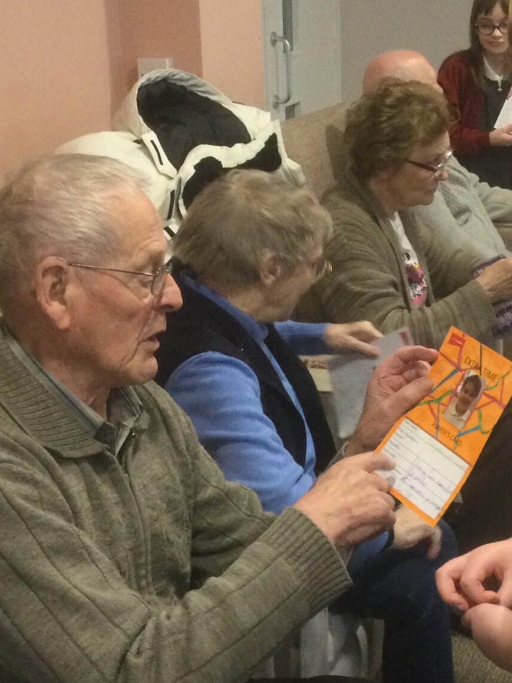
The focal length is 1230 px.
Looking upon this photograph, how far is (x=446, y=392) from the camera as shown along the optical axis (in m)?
1.64

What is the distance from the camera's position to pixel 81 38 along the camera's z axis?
11.0 feet

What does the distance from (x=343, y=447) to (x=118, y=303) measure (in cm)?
87

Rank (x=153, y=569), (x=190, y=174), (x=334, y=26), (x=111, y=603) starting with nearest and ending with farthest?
(x=111, y=603) < (x=153, y=569) < (x=190, y=174) < (x=334, y=26)

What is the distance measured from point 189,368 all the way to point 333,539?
0.49 meters

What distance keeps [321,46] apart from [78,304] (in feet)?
13.7

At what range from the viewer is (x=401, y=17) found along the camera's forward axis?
17.8 feet

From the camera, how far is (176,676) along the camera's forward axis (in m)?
1.25

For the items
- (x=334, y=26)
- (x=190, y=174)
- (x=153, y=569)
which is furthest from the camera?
(x=334, y=26)

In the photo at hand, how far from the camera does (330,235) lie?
2.10m

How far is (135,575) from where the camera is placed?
1.40m

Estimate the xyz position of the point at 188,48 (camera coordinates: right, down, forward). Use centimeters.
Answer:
(-19, -82, 350)

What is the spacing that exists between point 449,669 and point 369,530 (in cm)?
61

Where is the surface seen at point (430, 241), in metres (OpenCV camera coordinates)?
(0.42, -0.24, 2.93)

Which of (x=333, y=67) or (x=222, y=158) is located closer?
(x=222, y=158)

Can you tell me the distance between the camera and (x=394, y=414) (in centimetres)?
178

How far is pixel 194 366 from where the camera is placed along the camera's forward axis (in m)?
1.78

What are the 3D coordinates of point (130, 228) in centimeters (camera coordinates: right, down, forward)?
(-14, -12, 138)

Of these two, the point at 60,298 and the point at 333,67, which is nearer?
the point at 60,298

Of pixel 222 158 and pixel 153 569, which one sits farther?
pixel 222 158

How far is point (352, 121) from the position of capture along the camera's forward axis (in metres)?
2.69

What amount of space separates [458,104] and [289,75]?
0.98 m

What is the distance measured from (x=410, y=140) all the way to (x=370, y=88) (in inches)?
23.1
